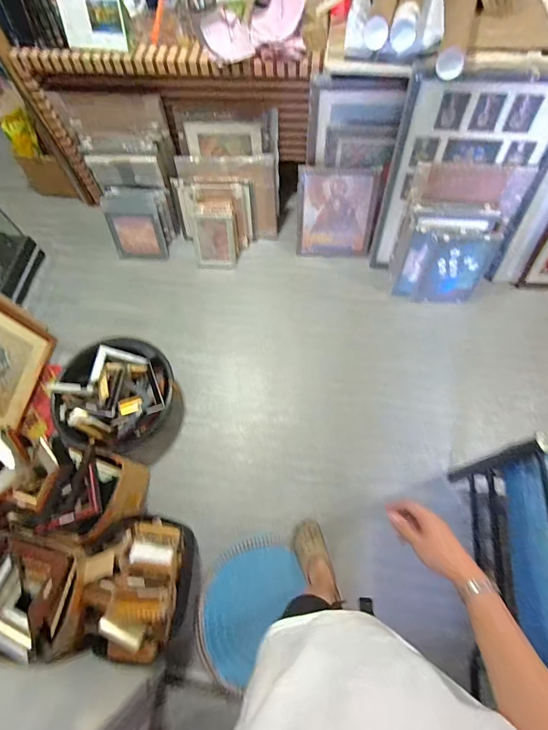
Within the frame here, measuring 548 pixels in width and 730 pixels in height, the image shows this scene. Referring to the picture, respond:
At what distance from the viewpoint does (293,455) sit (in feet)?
4.819

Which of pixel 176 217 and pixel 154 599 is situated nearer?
pixel 154 599

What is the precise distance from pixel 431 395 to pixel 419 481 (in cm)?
33.9

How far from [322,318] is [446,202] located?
649 mm

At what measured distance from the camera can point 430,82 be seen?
118.8 cm

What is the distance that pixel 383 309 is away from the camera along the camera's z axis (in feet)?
5.873

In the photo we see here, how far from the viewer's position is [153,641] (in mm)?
1054

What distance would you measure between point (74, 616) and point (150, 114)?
181.8cm

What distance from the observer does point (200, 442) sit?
147.1 centimetres

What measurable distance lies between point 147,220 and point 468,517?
1816 mm

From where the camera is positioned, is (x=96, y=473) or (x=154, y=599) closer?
(x=154, y=599)

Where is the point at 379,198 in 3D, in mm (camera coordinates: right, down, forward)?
(455, -717, 1607)

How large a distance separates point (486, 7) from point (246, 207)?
108.3 centimetres

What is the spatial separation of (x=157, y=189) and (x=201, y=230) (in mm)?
278

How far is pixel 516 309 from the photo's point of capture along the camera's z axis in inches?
64.87

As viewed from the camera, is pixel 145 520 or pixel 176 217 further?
pixel 176 217

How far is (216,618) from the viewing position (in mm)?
1247

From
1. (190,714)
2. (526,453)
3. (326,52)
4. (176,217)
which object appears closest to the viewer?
(526,453)

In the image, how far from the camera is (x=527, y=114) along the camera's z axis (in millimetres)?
1234

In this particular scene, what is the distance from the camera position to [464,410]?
57.53 inches

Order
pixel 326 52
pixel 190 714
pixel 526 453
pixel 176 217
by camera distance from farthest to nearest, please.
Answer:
1. pixel 176 217
2. pixel 326 52
3. pixel 190 714
4. pixel 526 453

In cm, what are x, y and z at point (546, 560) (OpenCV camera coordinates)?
(63.5, 45.7, 87.1)

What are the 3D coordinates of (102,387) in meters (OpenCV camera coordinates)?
(-0.651, 0.085, 1.422)
